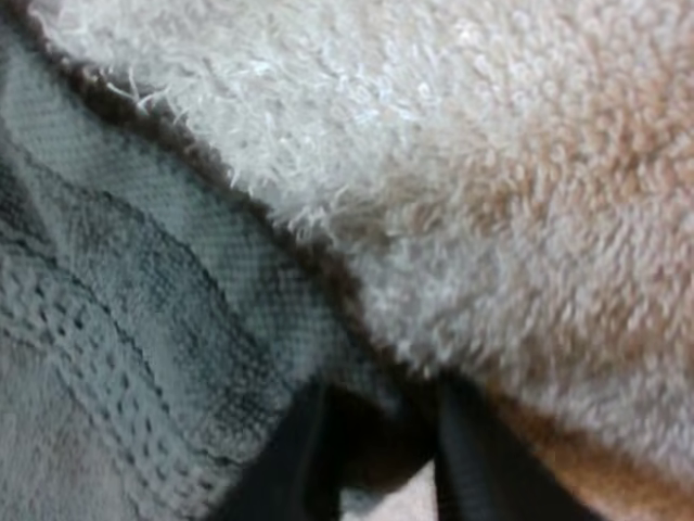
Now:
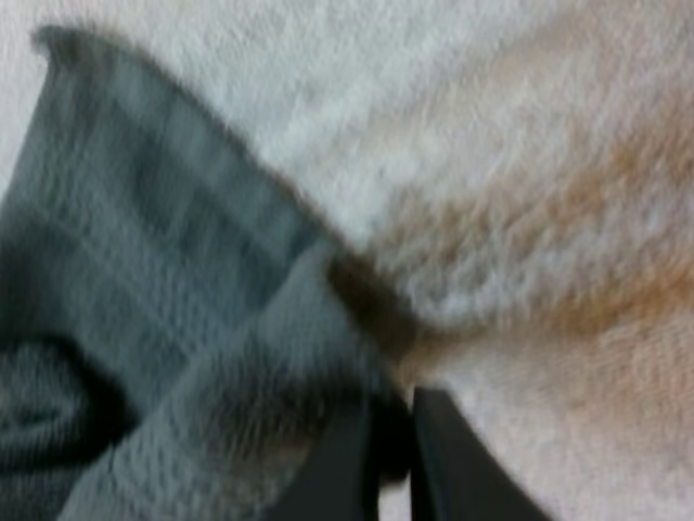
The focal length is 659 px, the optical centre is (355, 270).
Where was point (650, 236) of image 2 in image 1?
[447, 302]
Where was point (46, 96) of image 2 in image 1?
out of view
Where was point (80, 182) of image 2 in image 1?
out of view
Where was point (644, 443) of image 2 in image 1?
out of view
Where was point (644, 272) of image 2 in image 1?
[442, 351]
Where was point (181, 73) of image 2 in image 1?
out of view
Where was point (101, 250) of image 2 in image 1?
out of view
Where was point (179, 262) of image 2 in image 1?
out of view
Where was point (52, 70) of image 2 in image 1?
out of view
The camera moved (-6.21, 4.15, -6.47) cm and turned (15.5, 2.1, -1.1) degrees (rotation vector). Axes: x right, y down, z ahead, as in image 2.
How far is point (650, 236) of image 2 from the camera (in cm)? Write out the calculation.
In image 1: (447, 302)
Lens distortion: small
Without the rotation = (447, 302) rotated by (-15.5, -2.1, 1.1) degrees = (424, 489)
Disparity in y = 489 − 236 = 253 px
Pixels from centre = 489 − 270 = 219 px
Depth = (focal length × move down − pixels from centre × move ahead) / disparity = (659 × 4.15 − 219 × (-6.47)) / 253 = (2734.85 − (-1416.93)) / 253 = 4151.78 / 253 = 16.4 cm
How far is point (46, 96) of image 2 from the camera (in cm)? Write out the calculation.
In image 1: out of view, so can't triangulate
Depth ≈ 18.5 cm
